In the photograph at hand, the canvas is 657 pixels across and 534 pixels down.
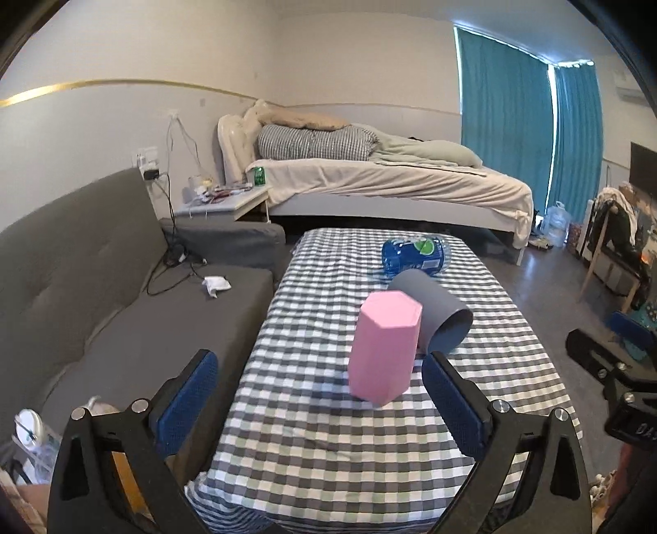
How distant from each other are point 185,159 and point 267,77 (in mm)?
1599

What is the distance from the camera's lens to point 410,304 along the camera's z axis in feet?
0.66

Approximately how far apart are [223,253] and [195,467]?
2.393 feet

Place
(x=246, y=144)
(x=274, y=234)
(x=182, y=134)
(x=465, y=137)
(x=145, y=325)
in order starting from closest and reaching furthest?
(x=145, y=325) → (x=274, y=234) → (x=182, y=134) → (x=246, y=144) → (x=465, y=137)

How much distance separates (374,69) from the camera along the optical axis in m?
2.06

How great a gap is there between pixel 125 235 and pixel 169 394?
91.9 centimetres

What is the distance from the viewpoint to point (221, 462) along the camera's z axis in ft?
0.54

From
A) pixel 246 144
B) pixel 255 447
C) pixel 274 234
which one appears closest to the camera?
pixel 255 447

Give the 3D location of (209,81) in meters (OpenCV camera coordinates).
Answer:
(-0.704, -1.286, 1.136)

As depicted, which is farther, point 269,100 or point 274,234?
point 269,100

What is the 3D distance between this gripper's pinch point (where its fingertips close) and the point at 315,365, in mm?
146

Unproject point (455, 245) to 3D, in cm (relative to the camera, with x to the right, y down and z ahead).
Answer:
(32.4, -8.5, 53.3)

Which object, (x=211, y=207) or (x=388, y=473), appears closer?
(x=388, y=473)

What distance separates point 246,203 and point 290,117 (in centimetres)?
98.5

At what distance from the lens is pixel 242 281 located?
0.81 metres

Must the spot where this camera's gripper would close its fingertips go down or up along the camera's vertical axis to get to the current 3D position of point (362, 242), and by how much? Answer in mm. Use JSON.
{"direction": "up", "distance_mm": 120}

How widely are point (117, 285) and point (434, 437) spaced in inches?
36.59

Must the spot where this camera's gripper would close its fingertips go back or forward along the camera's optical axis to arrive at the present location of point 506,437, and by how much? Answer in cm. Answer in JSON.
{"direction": "back", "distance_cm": 8.3}

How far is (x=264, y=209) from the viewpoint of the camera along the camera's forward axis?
1474 mm

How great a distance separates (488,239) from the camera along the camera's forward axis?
165.2cm

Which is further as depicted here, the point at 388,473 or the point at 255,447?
the point at 255,447

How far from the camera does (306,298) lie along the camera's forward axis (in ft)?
1.22

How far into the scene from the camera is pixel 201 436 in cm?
41.9

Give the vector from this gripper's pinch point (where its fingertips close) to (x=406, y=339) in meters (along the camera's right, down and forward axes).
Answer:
(0.069, 0.011, 0.055)

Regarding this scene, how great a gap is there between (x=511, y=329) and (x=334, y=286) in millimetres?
283

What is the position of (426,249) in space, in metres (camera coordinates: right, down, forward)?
(0.173, -0.051, 0.380)

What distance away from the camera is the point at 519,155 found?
2.16 m
